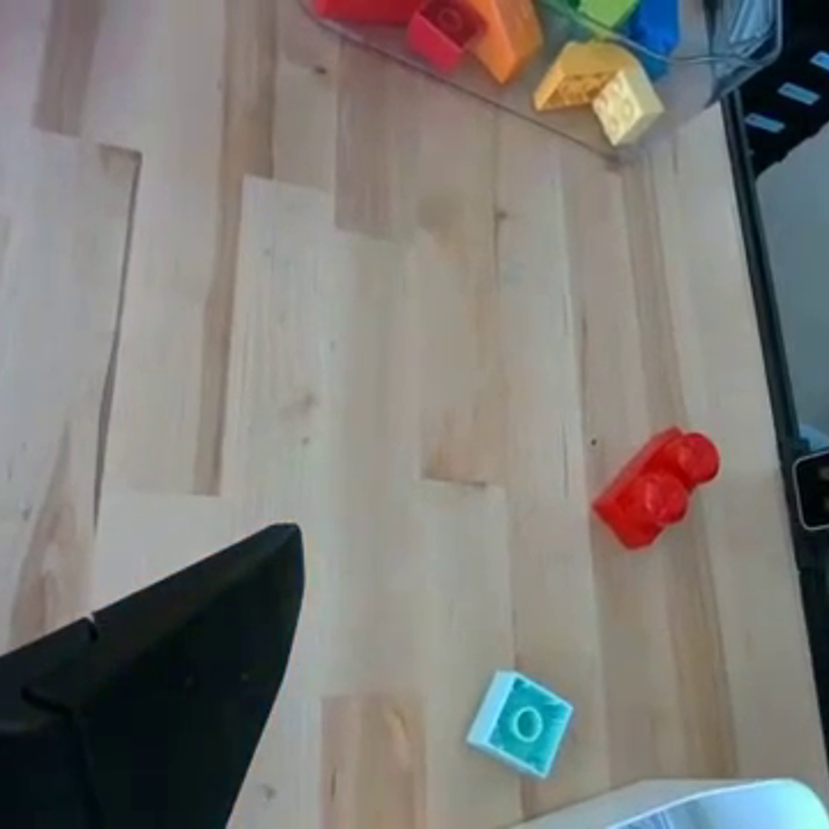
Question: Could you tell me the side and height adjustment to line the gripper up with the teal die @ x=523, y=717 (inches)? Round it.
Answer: 0 inches to the left, then 7 inches down

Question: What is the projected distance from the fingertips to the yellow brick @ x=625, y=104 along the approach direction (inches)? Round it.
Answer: roughly 15 inches

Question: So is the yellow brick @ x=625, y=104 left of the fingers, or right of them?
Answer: right

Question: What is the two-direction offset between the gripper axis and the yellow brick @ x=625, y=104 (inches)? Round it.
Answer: 2 inches to the right, then 3 inches up

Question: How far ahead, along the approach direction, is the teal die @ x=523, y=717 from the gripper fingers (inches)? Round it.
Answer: roughly 6 inches

